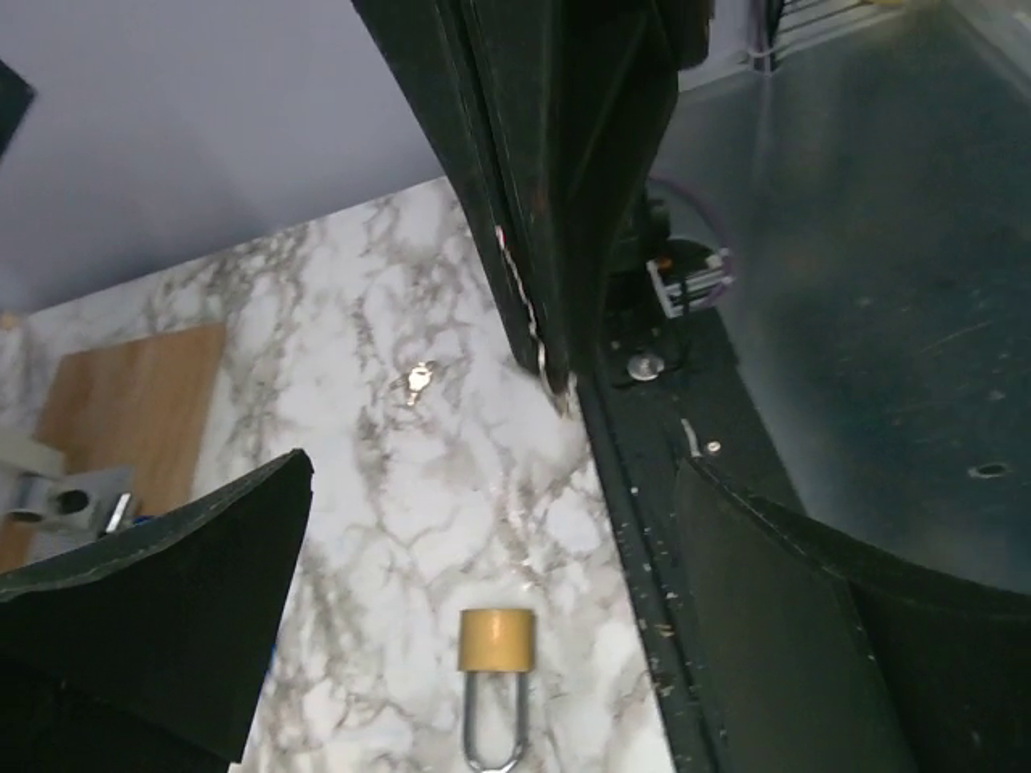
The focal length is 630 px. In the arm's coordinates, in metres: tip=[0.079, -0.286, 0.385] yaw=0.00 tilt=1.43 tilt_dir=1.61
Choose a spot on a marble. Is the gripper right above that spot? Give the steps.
Marble: at (456, 503)
Going straight down, the gripper lands at: (645, 680)
Error right in the picture ≈ -0.150 m
Error up in the picture ≈ 0.149 m
Picture right, in the arm's axes = (cos(yaw), sin(yaw)) = (cos(0.00), sin(0.00)) = (1.000, 0.000)
Picture up, in the arm's axes = (-sin(yaw), cos(yaw)) = (0.000, 1.000)
Move = error right × picture right + error up × picture up = -0.150 × (1.000, 0.000) + 0.149 × (0.000, 1.000) = (-0.150, 0.149) m
New position = tip + move = (0.079, -0.286) + (-0.150, 0.149) = (-0.071, -0.137) m
Distance to move = √((-0.150)² + 0.149²) = 0.211 m
Lined up (within 0.02 m)? 0.211 ≥ 0.02, so no
